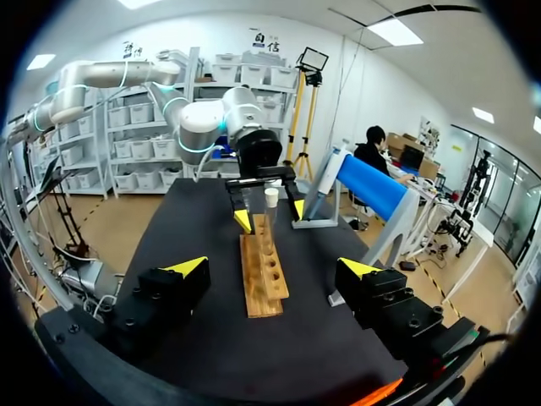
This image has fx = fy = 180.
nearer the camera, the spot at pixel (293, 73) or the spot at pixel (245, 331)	The spot at pixel (245, 331).
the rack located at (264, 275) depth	29.0 cm.
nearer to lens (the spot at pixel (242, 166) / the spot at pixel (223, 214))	The spot at pixel (242, 166).
